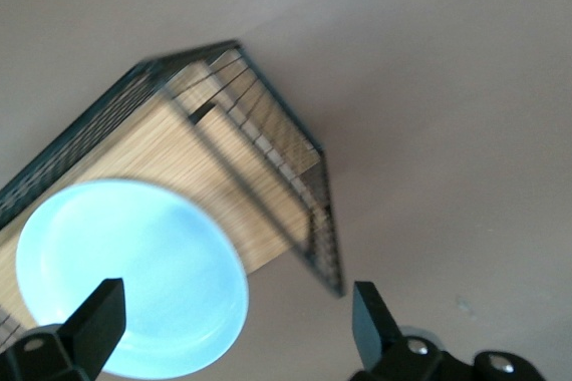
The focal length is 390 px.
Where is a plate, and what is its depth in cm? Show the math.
Pixel: (97, 231)
Endpoints: (37, 208), (231, 344)
Span in pixels = √((231 − 37)² + (344 − 208)²) = 237 px
Physical span ≈ 18.2 cm
Distance from the camera = focal length × physical span / span in pixels = 390 × 18.2 / 237 = 29.9 cm
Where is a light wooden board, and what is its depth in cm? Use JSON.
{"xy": [156, 147], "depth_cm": 28.2}
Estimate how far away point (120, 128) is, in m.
0.28
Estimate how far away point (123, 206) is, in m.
0.29
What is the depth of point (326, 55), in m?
0.41
